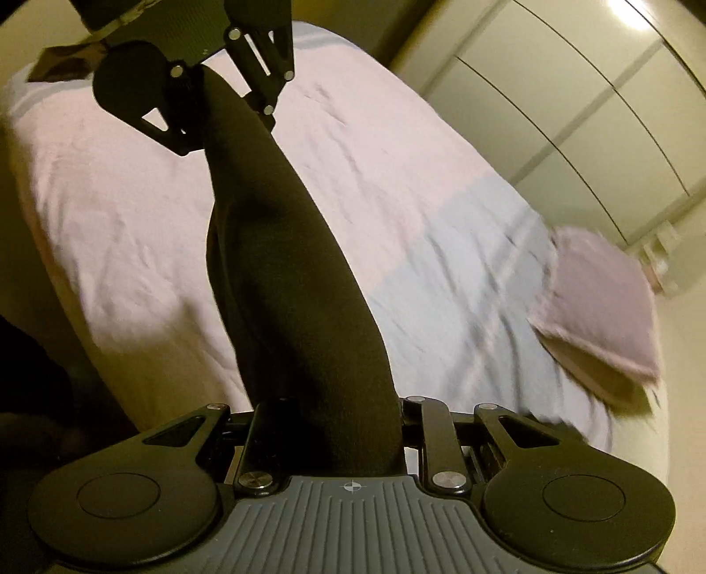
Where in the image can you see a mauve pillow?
[600, 304]

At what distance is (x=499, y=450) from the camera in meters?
0.068

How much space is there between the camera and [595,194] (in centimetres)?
148.2

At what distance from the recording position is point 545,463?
0.189ft

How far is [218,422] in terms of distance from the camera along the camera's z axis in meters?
0.081

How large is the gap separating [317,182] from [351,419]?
1.904ft

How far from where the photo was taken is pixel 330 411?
85 mm

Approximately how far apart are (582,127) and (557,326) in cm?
152.4

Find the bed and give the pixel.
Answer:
(419, 186)

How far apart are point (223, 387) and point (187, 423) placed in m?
0.330

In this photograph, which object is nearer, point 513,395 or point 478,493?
point 478,493

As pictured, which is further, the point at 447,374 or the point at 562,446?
the point at 447,374

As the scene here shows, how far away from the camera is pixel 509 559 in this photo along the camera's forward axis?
0.118 ft

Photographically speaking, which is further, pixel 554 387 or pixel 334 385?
pixel 554 387

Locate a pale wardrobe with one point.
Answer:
[573,102]

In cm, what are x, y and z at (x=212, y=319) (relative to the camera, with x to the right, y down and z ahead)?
(-17.4, 1.7, 41.4)

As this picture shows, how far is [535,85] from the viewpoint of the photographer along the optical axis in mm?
1420

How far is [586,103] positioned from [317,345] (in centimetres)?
218.0

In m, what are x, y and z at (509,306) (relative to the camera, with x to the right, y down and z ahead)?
(0.366, 0.001, 0.674)

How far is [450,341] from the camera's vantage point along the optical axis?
0.546 metres
